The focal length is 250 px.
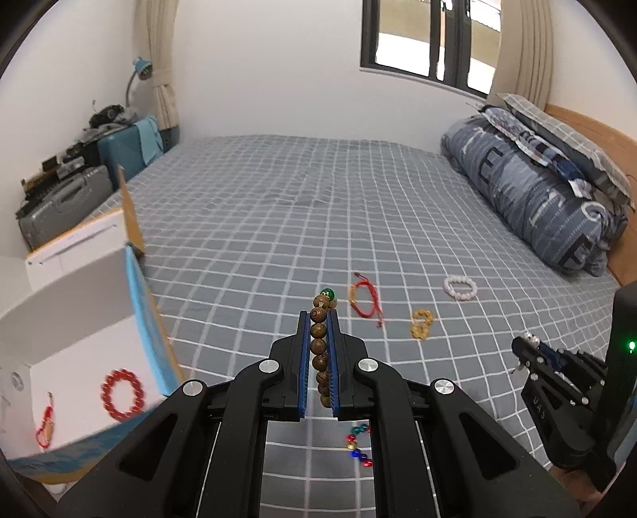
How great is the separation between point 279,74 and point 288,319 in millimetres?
1133

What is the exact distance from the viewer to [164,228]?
52.7 cm

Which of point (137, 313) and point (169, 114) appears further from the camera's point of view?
point (169, 114)

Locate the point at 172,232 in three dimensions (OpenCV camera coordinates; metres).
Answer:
(-0.347, -0.071, 0.514)

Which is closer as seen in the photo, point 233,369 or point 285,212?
point 233,369

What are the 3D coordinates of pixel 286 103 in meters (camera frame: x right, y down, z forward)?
(-0.148, -0.762, 0.997)

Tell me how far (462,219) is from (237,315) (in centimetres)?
69.0

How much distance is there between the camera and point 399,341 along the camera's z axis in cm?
31.7

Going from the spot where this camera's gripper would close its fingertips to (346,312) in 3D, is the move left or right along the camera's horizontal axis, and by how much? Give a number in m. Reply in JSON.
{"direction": "right", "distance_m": 0.043}

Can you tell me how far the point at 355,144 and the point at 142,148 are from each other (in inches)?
40.48

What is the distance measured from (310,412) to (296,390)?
21.1cm

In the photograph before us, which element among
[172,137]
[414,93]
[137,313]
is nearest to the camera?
[137,313]

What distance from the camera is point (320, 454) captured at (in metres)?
0.196

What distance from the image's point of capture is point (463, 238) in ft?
1.872

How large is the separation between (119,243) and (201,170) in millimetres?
535

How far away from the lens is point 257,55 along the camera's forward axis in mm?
837

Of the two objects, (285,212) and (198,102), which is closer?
(285,212)

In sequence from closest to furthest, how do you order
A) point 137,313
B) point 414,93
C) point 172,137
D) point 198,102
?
1. point 137,313
2. point 414,93
3. point 198,102
4. point 172,137

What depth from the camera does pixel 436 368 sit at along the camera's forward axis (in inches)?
11.01

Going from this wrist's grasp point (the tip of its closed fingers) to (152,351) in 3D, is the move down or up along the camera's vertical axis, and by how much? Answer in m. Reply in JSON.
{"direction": "down", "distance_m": 0.039}

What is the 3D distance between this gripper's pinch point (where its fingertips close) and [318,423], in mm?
170

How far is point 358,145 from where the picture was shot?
103.9cm

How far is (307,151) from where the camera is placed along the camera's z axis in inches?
38.60

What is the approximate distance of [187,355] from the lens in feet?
0.902

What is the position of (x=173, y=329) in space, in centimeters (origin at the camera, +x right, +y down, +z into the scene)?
(-20.8, 9.8, 30.2)

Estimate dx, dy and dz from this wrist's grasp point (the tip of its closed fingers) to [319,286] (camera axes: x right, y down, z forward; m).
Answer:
(0.003, 0.005, 0.269)

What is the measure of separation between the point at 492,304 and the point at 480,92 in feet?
4.143
